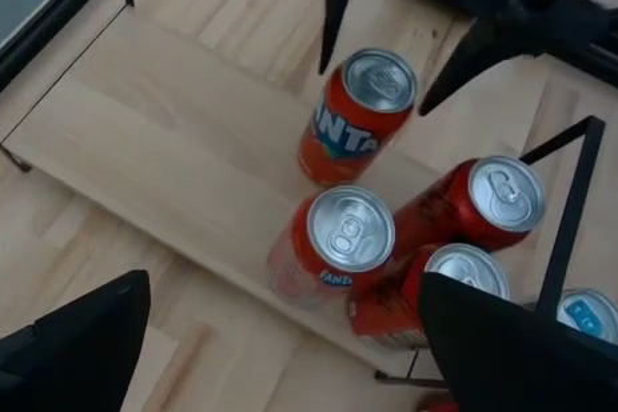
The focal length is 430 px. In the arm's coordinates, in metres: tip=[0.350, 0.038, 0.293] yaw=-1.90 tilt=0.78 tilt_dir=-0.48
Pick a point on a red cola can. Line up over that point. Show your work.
Red cola can: at (478, 208)
Where the gripper would land: (215, 377)
Gap right in the picture: about 0.155 m
Gap up in the picture: about 0.090 m
Picture right, in the arm's axes = (cos(yaw), sin(yaw)) = (cos(-1.90), sin(-1.90)) = (-0.323, -0.946)
Picture up, in the arm's axes = (-sin(yaw), cos(yaw)) = (0.946, -0.323)
Move = gap right * picture right + gap up * picture up = 0.155 * (-0.323, -0.946) + 0.090 * (0.946, -0.323) = (0.035, -0.176) m
Goal = tip + move = (0.350, 0.038) + (0.035, -0.176) = (0.385, -0.138) m
Length of the move = sqrt(0.035^2 + (-0.176)^2) = 0.179 m
Already lined up (within 0.02 m)? 0.179 >= 0.02, so no
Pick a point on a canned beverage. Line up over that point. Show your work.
Canned beverage: at (362, 112)
Where the gripper would land: (215, 377)
Gap right in the picture: about 0.086 m
Gap up in the picture: about 0.159 m
Picture right, in the arm's axes = (cos(yaw), sin(yaw)) = (cos(-1.90), sin(-1.90)) = (-0.323, -0.946)
Picture up, in the arm's axes = (-sin(yaw), cos(yaw)) = (0.946, -0.323)
Move = gap right * picture right + gap up * picture up = 0.086 * (-0.323, -0.946) + 0.159 * (0.946, -0.323) = (0.123, -0.133) m
Goal = tip + move = (0.350, 0.038) + (0.123, -0.133) = (0.473, -0.095) m
Length of the move = sqrt(0.123^2 + (-0.133)^2) = 0.181 m
Already lined up (within 0.02 m)? 0.181 >= 0.02, so no
